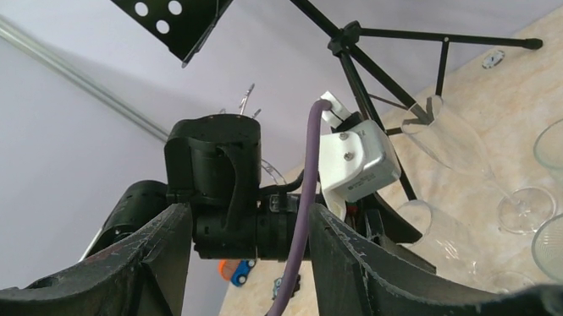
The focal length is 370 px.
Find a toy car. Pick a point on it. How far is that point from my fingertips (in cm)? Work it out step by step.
Where the fingertips would meet: pixel (246, 210), depth ≈ 14.9 cm
Toy car: pixel (234, 269), depth ≈ 95.9 cm
Ahead = object depth - fingertip depth = 95.9 - 14.9 = 81.0 cm
Right of the fingertips ≈ -5.3 cm
Down from the fingertips ≈ 26.7 cm
Total distance = √(ahead² + right² + down²) = √(81.0² + (-5.3)² + 26.7²) = 85.5 cm
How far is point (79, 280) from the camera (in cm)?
7.3
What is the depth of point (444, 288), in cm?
6.8
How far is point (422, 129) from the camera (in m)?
0.400
